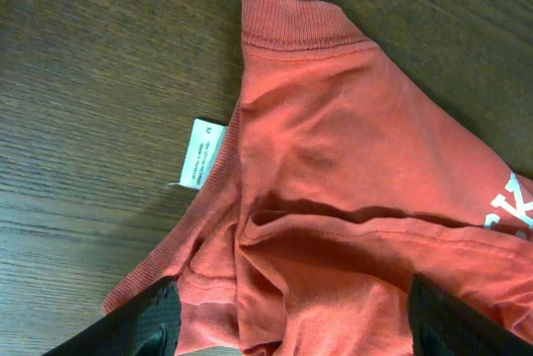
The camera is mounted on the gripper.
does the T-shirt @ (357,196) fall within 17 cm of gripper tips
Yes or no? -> Yes
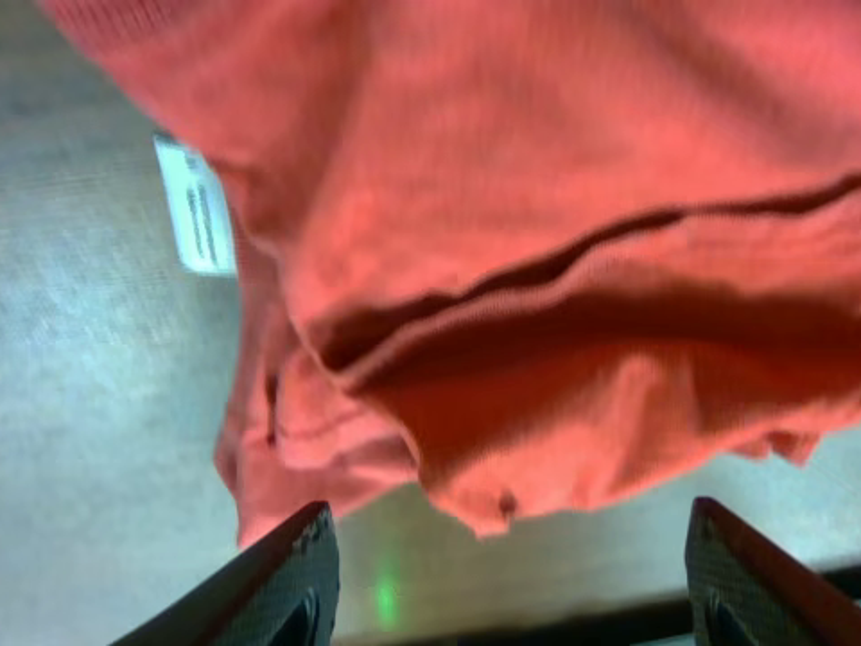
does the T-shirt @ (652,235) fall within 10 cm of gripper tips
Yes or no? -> Yes
